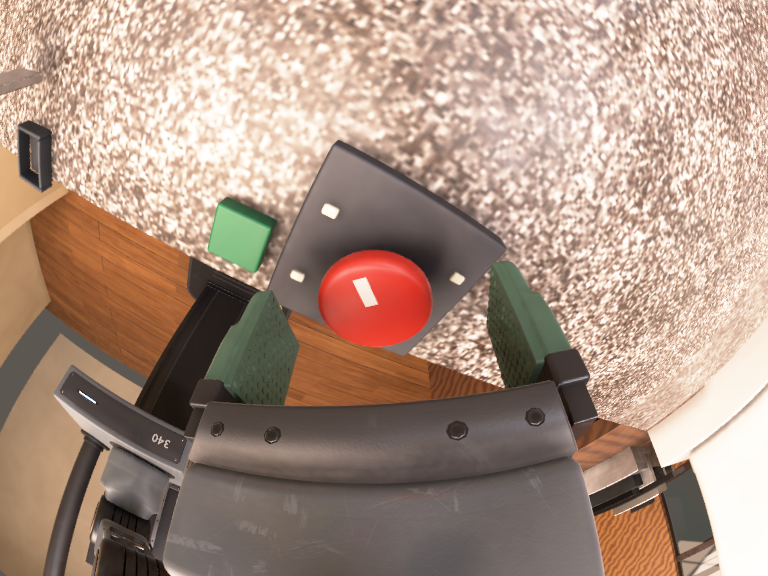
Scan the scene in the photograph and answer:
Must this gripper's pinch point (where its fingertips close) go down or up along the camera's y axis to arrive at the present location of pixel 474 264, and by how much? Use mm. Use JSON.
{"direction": "up", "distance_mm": 23}

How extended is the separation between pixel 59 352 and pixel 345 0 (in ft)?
12.668

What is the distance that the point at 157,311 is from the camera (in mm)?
1464

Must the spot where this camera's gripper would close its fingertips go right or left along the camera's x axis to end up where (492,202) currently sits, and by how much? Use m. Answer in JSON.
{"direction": "right", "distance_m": 0.059}

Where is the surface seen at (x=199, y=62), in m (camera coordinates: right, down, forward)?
(-0.094, -0.114, 0.096)

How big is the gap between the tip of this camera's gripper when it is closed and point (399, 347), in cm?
7.6

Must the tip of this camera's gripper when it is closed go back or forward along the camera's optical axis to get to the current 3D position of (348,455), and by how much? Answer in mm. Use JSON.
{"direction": "back", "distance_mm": 75}

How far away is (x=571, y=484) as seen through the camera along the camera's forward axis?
40 millimetres

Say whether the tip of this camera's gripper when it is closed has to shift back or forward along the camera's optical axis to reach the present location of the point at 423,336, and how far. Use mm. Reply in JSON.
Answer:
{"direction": "forward", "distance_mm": 62}

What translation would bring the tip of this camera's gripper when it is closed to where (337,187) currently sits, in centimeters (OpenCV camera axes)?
(-2.2, -5.7, 0.1)

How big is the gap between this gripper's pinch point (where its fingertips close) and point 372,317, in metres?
0.012

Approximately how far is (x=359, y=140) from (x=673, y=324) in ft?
1.171

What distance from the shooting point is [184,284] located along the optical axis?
1328mm

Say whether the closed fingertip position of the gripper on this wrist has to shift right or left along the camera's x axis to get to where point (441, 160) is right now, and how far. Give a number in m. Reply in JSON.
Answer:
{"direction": "right", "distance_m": 0.028}

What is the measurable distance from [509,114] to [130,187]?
23.1cm

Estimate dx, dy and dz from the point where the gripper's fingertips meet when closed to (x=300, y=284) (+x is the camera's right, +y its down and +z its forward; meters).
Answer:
(-0.049, -0.012, 0.036)

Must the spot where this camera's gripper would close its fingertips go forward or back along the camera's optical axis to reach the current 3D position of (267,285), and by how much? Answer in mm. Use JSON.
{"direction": "forward", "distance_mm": 52}

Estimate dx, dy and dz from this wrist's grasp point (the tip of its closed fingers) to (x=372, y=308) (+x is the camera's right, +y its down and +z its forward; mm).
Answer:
(-5, 0, 7)

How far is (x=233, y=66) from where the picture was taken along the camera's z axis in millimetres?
101

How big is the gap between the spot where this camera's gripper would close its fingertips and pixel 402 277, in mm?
17
